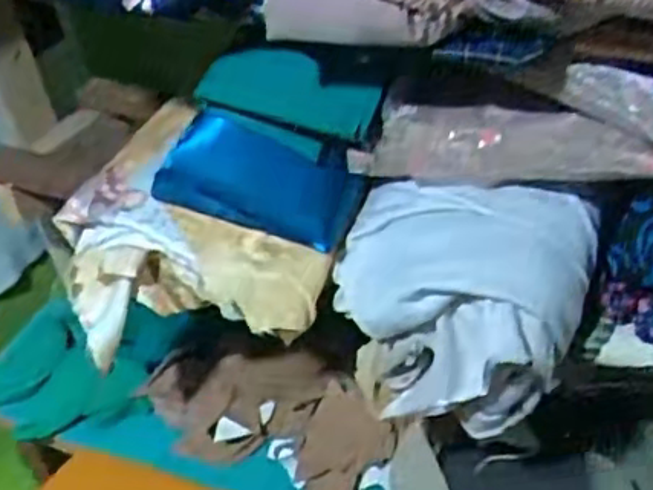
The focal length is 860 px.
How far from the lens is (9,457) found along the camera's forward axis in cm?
104.5

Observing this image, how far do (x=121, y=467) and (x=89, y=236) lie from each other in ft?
0.735

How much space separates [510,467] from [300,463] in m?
0.210

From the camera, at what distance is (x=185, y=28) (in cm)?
60.5

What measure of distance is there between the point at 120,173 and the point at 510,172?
332mm

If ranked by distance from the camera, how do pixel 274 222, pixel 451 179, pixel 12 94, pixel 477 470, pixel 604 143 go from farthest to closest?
1. pixel 12 94
2. pixel 477 470
3. pixel 274 222
4. pixel 451 179
5. pixel 604 143

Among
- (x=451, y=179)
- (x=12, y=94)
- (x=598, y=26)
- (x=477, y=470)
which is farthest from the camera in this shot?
(x=12, y=94)

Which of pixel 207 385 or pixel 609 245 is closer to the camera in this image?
pixel 609 245

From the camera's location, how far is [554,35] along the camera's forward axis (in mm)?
509

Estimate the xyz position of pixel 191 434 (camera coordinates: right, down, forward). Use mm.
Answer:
(-142, 200, 909)

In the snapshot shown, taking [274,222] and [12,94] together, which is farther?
[12,94]

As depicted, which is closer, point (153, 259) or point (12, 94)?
point (153, 259)

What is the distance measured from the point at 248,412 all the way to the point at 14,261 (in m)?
0.374

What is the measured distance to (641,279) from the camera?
575 millimetres

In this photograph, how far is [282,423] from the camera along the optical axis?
91.5cm

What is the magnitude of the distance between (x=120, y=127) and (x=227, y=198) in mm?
446

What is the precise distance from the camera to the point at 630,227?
0.607 metres

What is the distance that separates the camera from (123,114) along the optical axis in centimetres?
105.6

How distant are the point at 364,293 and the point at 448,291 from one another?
7.4 centimetres

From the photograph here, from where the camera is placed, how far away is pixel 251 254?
27.10 inches

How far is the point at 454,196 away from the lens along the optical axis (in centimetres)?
61.6

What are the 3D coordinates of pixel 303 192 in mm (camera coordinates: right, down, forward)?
(-18, -41, 665)

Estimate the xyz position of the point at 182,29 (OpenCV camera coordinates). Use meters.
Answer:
(-0.102, -0.152, 0.609)
